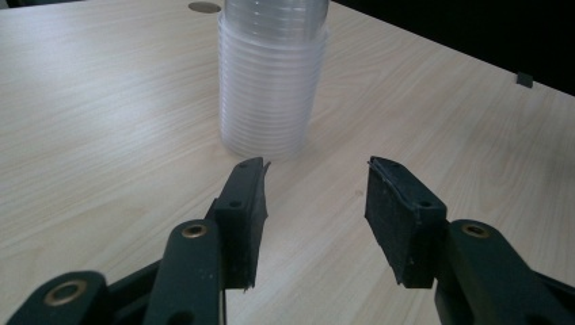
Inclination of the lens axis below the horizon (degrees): 44
